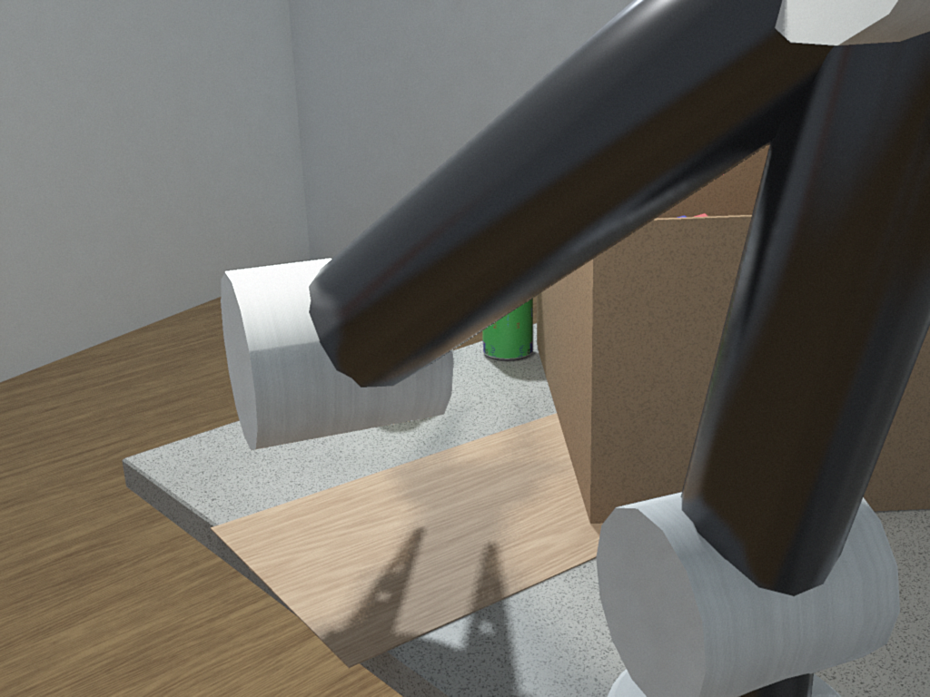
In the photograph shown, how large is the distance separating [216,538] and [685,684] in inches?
16.79

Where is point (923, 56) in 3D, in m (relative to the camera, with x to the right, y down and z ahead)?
(0.132, -0.084, 0.294)

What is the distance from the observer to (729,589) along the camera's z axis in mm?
412

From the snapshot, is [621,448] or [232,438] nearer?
[621,448]

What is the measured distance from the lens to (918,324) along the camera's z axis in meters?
0.35

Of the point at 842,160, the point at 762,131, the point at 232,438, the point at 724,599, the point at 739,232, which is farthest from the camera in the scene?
the point at 232,438

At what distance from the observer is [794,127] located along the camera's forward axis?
0.33 metres

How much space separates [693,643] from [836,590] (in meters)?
0.07

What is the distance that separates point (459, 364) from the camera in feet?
3.44

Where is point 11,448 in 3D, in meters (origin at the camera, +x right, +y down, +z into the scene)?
(-1.308, 0.289, 2.930)

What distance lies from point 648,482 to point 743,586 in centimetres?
30.6

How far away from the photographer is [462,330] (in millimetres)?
451

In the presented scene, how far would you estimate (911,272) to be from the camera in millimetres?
332

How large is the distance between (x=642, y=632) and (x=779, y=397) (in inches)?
5.59

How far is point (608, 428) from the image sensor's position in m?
0.70

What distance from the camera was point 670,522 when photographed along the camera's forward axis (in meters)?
0.43

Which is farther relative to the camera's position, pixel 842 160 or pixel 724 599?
pixel 724 599

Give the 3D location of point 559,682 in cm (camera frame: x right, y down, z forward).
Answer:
(5.3, 18.6, 56.7)

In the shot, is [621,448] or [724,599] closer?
[724,599]

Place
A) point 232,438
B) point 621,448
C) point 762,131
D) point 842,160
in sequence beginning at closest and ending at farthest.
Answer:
point 842,160 → point 762,131 → point 621,448 → point 232,438

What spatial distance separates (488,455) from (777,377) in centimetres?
49.1

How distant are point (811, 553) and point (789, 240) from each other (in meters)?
0.14

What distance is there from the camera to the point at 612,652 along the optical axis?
590 millimetres
